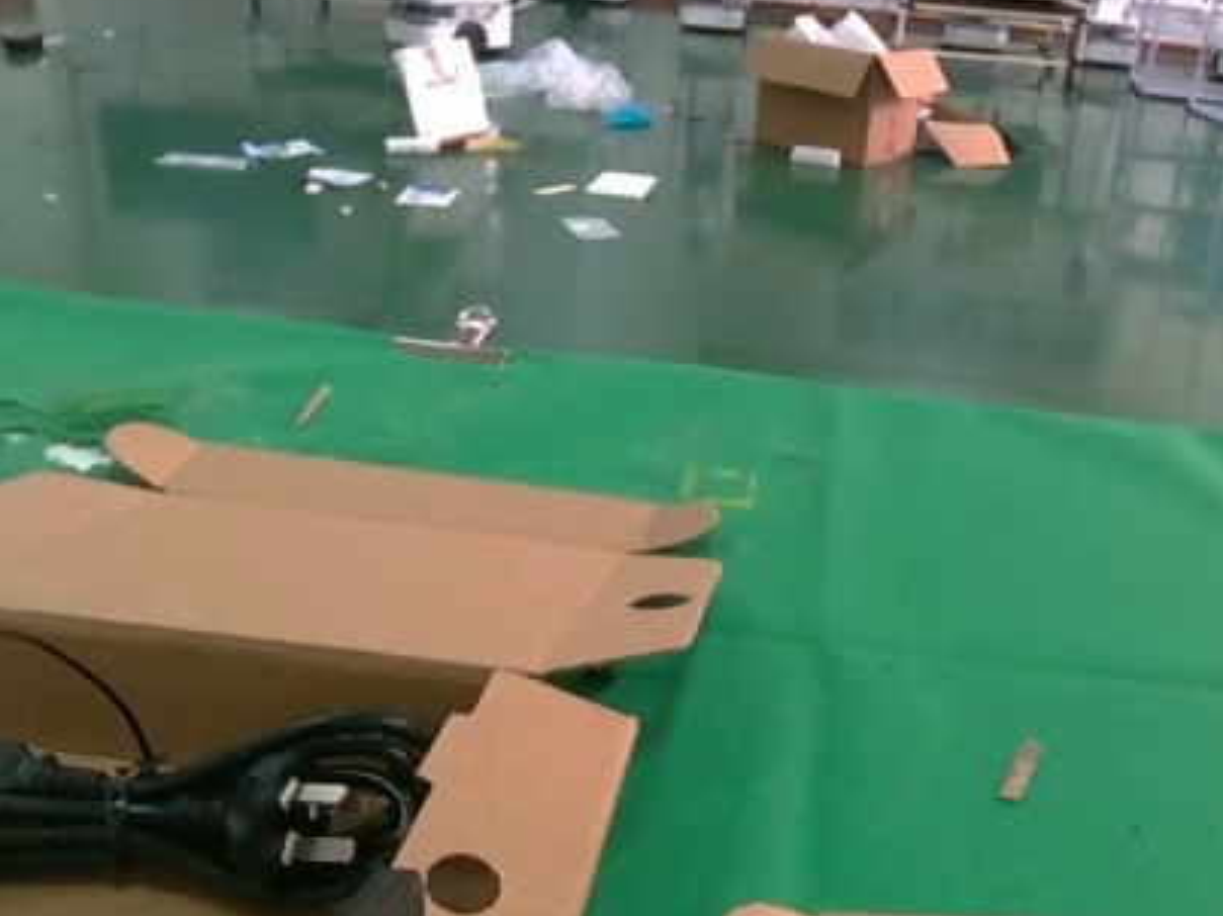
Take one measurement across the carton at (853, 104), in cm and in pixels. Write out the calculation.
True size ≈ 57.4 cm
Opposite edges: (761, 93), (917, 112)
Size in the image = √((917 − 761)² + (112 − 93)²) = 157 px
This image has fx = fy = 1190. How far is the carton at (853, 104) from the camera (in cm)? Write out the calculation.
Distance from the camera = focal length × true size ÷ size in the image = 1190 × 57.4 ÷ 157 = 435.1 cm
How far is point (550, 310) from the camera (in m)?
2.985
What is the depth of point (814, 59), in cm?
414.1
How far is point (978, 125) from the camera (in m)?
4.551
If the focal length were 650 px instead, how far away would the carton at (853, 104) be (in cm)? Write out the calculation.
Distance from the camera = focal length × true size ÷ size in the image = 650 × 57.4 ÷ 157 = 237.6 cm
